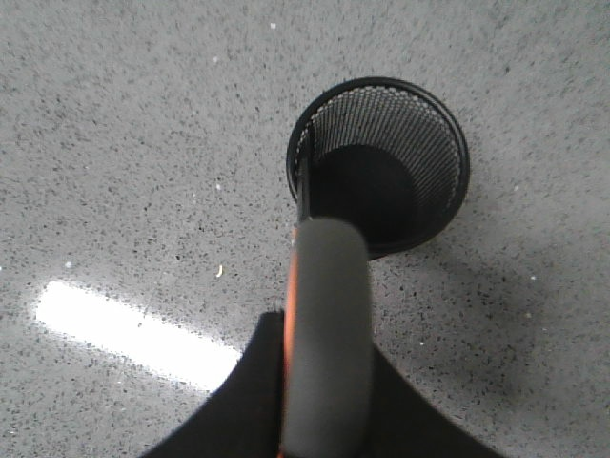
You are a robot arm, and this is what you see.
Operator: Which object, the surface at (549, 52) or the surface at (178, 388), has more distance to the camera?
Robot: the surface at (549, 52)
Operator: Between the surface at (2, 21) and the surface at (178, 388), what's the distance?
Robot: approx. 298 millimeters
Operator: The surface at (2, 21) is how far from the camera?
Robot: approx. 350 millimeters
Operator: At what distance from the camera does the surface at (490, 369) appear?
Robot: approx. 302 millimeters
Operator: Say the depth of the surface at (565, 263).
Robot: approx. 315 millimeters
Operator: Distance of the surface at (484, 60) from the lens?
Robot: approx. 344 millimeters
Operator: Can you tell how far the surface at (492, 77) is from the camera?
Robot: approx. 341 millimeters
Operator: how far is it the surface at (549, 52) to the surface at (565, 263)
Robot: approx. 155 millimeters
